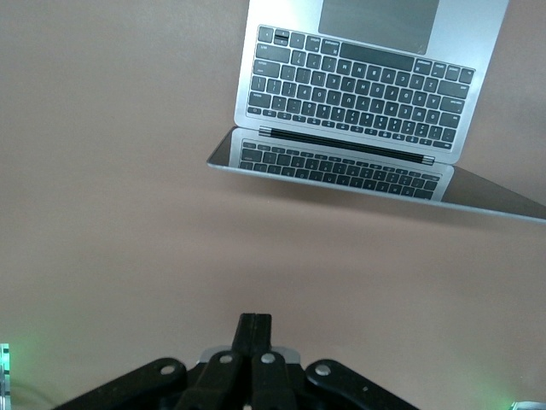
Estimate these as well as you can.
Where is the laptop located with respect to the camera? Answer as x, y, z in inches, with axes x right, y down, z forward.
Answer:
4.1, -5.8, 16.0
